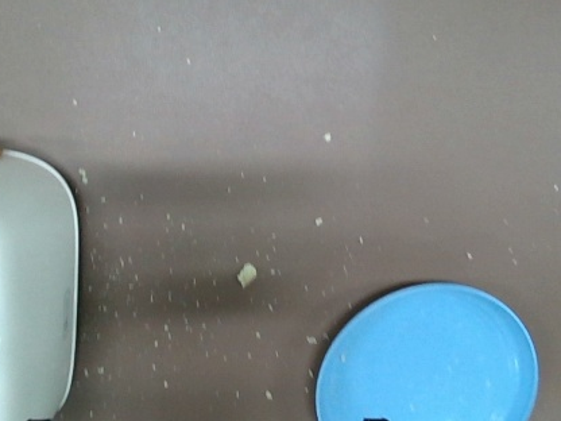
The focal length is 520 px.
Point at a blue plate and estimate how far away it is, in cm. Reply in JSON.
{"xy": [437, 360], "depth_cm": 46.9}
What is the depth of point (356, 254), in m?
0.445
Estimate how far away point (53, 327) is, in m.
0.367
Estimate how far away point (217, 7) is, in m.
0.393
